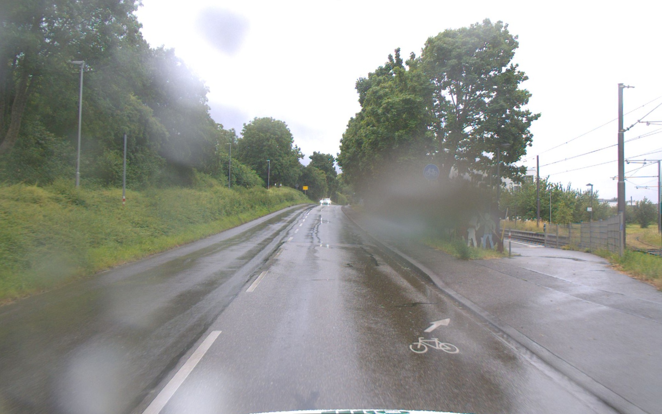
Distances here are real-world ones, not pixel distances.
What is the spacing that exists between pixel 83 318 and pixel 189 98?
3935 cm

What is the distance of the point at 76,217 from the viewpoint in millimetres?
14484

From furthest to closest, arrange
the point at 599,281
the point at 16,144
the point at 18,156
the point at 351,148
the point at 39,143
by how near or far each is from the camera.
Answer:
the point at 351,148
the point at 39,143
the point at 18,156
the point at 16,144
the point at 599,281

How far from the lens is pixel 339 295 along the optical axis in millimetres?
9612

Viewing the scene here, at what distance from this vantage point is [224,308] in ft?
26.7

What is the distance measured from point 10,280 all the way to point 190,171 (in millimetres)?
49812

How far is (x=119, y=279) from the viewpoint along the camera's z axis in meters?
11.1

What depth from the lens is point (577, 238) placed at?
27065 mm

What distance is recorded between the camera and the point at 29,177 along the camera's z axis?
25.5 meters

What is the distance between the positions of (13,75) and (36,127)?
6.49m

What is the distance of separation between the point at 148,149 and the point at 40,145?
851 cm

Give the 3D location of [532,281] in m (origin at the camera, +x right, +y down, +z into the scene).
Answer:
(3.71, 1.39, 10.54)

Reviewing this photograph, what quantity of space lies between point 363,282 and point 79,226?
7.66m

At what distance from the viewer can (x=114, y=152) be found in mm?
34661

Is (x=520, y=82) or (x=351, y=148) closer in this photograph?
(x=520, y=82)

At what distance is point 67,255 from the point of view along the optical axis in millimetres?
11697

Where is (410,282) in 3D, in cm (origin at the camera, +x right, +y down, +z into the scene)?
(151, 152, 1129)

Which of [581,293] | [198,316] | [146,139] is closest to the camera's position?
[198,316]

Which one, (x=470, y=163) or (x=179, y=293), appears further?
(x=470, y=163)

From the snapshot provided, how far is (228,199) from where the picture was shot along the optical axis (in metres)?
39.3

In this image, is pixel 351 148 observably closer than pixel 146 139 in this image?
No

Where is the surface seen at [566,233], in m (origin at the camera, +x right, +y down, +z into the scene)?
(12.08, 1.47, 29.19)

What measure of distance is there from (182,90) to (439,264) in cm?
3788
